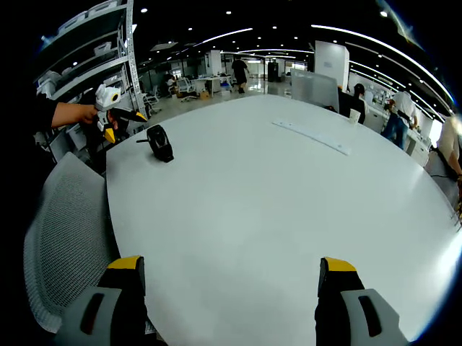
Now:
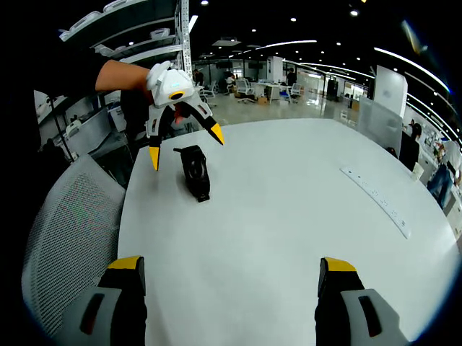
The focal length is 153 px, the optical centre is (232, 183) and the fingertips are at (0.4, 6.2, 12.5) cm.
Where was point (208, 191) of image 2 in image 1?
[172, 154]
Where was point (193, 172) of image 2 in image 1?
[158, 140]
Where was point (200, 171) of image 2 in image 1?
[163, 139]
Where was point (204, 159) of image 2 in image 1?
[165, 133]
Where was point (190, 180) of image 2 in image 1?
[157, 150]
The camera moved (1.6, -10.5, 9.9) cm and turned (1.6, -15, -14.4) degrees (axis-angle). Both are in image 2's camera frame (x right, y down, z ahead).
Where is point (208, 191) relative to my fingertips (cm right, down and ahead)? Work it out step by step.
Same point in image 1: (172, 154)
Lens distortion: too large to triangulate
Estimated depth ≈ 30.3 cm
Right of the camera = (x − centre x) × depth ÷ focal length = (208 − 232) × 30.3 ÷ 153 = -4.8 cm
Down from the camera = (y − centre y) × depth ÷ focal length = (191 − 183) × 30.3 ÷ 153 = 1.6 cm
Offset = (right, down, depth) − fingertips = (-4.8, 1.6, 30.3) − (0.4, 6.2, 12.5) = (-5.2, -4.6, 17.8) cm
Between the fingers? no
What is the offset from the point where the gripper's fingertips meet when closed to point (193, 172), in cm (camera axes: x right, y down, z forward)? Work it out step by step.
Same point in image 1: (158, 140)
Lens distortion: too large to triangulate
Estimated depth ≈ 29.6 cm
Right of the camera ≈ -7.8 cm
Down from the camera ≈ -2.2 cm
Offset = (right, down, depth) − fingertips = (-7.8, -2.2, 29.6) − (0.4, 6.2, 12.5) = (-8.2, -8.4, 17.1) cm
Between the fingers? no
